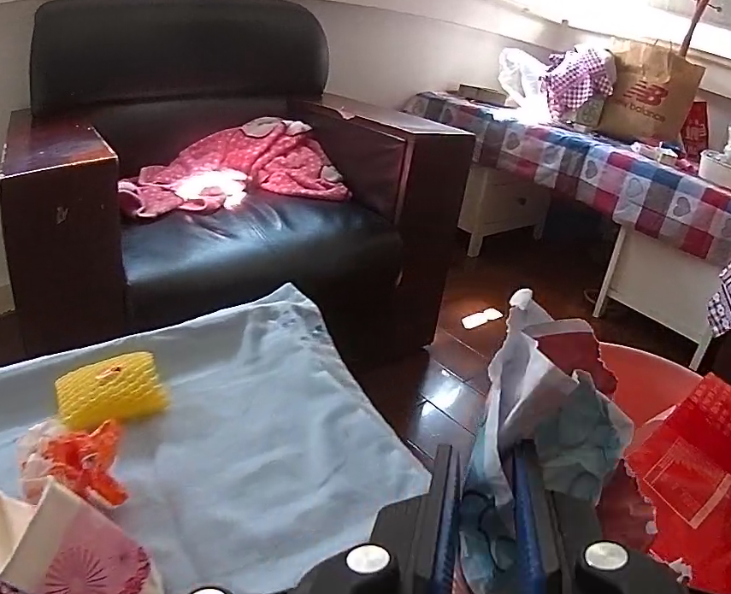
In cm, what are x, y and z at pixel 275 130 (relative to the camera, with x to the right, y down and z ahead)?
(-22.5, -39.1, 120.2)

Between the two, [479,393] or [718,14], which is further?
[718,14]

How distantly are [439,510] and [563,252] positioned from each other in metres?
2.102

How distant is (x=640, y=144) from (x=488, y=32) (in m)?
0.809

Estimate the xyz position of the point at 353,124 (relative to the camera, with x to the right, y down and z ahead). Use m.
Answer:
(-0.037, -0.376, 1.116)

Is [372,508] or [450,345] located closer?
[372,508]

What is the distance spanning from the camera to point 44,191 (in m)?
0.608

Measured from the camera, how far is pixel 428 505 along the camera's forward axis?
0.093m

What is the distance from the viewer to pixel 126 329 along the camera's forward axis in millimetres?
767

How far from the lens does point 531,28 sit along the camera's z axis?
2.008 m

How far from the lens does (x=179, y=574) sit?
23.5 centimetres

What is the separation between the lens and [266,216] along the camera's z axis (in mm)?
1003

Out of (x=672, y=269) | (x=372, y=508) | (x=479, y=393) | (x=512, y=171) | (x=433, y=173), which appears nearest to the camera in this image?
(x=372, y=508)

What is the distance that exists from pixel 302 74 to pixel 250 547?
1299 mm

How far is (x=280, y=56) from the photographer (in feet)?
4.193

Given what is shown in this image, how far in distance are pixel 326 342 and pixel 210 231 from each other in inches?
22.02

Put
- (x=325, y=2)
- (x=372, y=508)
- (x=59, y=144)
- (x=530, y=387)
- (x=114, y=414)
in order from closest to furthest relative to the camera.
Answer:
(x=530, y=387)
(x=372, y=508)
(x=114, y=414)
(x=59, y=144)
(x=325, y=2)

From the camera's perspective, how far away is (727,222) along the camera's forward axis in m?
1.126

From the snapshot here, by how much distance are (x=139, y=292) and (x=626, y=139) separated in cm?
158.0

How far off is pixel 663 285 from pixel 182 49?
4.758 ft

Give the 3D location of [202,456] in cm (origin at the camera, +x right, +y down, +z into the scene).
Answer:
(-10.6, 9.7, 31.1)

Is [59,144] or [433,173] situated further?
[433,173]

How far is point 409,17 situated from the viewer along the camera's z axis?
1.648m
